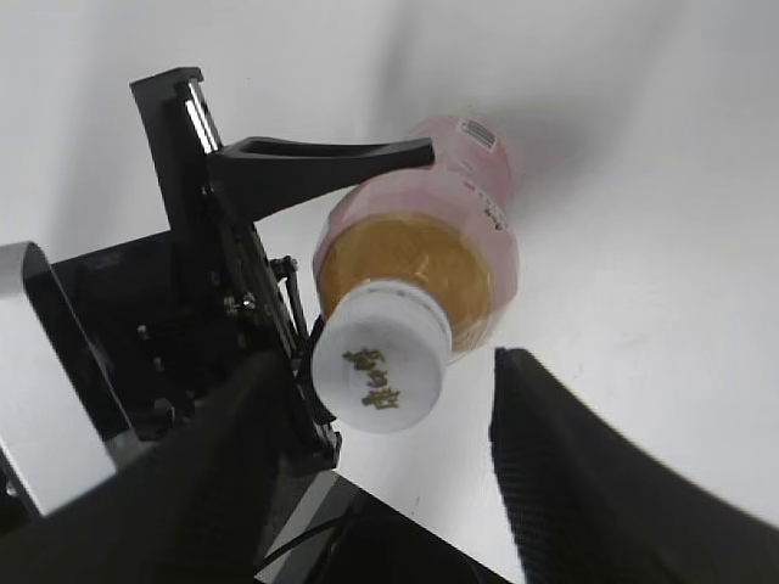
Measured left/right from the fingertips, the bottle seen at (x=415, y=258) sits 0.009 m to the right.
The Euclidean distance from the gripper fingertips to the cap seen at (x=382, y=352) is 0.011 m.
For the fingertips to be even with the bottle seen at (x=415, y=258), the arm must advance 0.048 m.
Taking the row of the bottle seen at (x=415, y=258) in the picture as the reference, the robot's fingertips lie below it.
